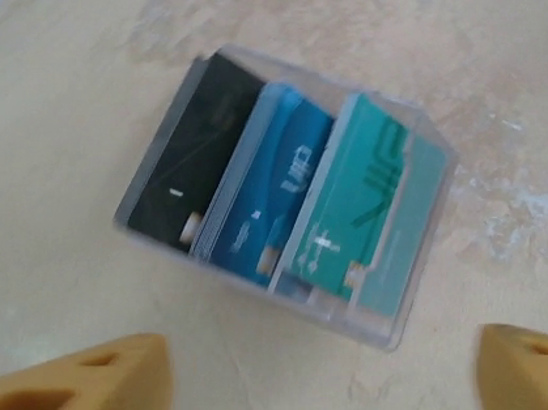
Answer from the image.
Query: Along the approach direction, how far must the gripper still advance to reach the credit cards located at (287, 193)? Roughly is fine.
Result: 13 cm.
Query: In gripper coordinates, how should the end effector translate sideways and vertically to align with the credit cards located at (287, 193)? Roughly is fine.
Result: Left: 1 cm, down: 4 cm.
